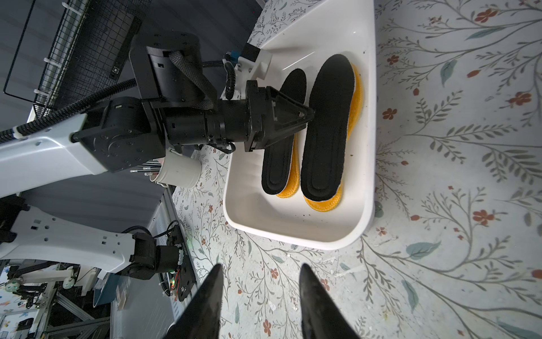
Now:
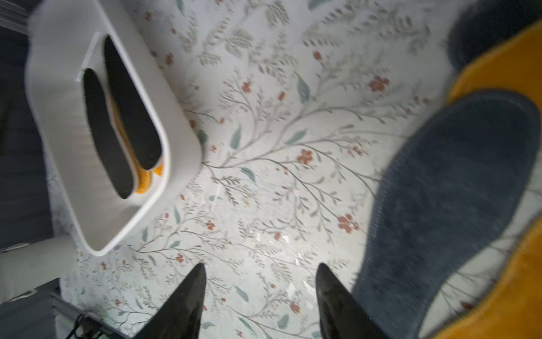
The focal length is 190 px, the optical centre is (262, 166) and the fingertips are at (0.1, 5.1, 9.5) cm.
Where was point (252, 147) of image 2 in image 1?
[438, 277]
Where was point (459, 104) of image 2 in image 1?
out of view
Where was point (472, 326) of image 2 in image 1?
out of view
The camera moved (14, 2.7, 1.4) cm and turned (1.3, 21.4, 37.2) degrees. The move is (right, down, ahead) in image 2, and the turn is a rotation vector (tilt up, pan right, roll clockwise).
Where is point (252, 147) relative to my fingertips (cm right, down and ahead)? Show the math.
In image 1: (438, 277)
Lens distortion: small
With the camera's turn undone = (438, 277) rotated by (-1.3, -21.4, -37.2) degrees = (363, 175)
Disparity in x = 363 - 252 = 111 px
Pixels from centre = 363 - 262 = 101 px
Depth = (focal length * move right - pixels from centre * move ahead) / disparity = (190 * 14 - 101 * 1.4) / 111 = (2660 - 141.4) / 111 = 2518.6 / 111 = 22.7 cm
Right of the camera: about -1.2 cm
Down from the camera: about -2.1 cm
Offset = (right, down, depth) - fingertips = (-1.2, -2.1, 22.7) - (0.1, 5.1, 9.5) = (-1.3, -7.2, 13.2) cm
If I closed now, would that point be between the fingertips? no
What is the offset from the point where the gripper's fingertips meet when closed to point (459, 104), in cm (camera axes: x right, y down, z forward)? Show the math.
In image 1: out of view, so can't triangulate
Estimated depth: about 14.2 cm
Right of the camera: about 14.8 cm
Down from the camera: about -4.3 cm
Offset = (right, down, depth) - fingertips = (14.8, -4.3, 14.2) - (0.1, 5.1, 9.5) = (14.7, -9.4, 4.7) cm
If I closed now, would that point be between the fingertips? no
